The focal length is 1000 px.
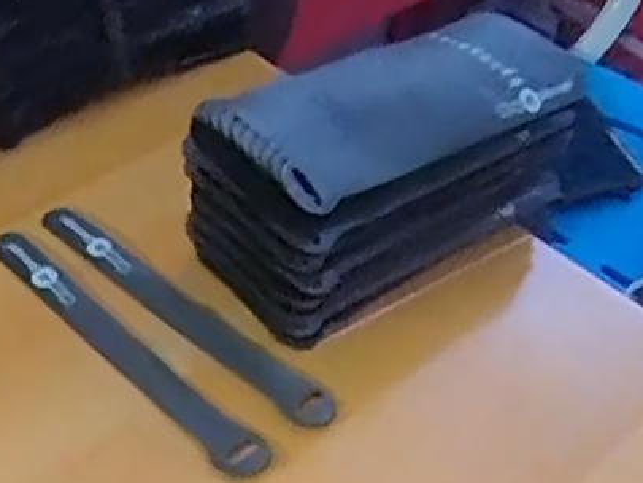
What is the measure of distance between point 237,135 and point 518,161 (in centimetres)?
18.3

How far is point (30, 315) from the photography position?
0.51 m

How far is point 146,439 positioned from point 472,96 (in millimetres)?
237

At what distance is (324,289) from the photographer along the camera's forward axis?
0.47 metres

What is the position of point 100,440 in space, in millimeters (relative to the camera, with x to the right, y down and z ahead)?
(-102, 92, 461)

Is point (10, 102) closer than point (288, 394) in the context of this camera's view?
No

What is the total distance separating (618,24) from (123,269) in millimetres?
792

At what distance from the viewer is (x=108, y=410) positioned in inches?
18.61

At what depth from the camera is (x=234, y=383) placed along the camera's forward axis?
487 millimetres

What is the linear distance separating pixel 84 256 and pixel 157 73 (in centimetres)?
17.9

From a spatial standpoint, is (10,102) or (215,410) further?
(10,102)

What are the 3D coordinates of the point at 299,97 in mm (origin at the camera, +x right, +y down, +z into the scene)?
(-11, -70, 489)

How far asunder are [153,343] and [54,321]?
5.3 centimetres

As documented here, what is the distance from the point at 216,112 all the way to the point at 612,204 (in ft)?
1.34

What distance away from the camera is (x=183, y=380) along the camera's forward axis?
489mm

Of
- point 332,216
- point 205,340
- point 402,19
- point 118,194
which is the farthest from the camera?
point 402,19

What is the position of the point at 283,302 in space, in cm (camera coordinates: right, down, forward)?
(-1.9, 2.9, 48.0)

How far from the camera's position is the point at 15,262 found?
1.767ft

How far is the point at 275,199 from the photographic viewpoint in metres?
0.44

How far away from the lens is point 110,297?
1.717ft

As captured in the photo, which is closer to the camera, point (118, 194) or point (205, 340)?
point (205, 340)

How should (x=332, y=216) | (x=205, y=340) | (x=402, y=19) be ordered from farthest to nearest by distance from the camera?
(x=402, y=19) → (x=205, y=340) → (x=332, y=216)

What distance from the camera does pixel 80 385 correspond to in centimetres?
48.3
